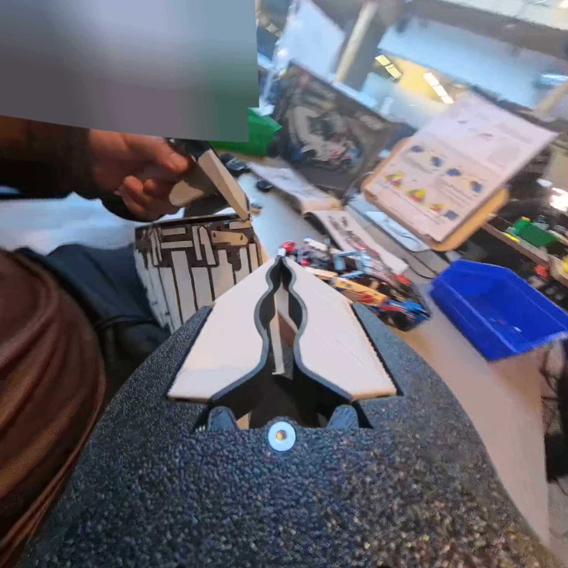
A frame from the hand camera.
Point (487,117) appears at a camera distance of 71 centimeters.
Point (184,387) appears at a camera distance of 7 centimeters.
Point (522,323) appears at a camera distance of 64 centimeters.
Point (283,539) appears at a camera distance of 4 centimeters.
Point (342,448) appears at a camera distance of 5 centimeters.
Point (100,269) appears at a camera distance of 39 centimeters.
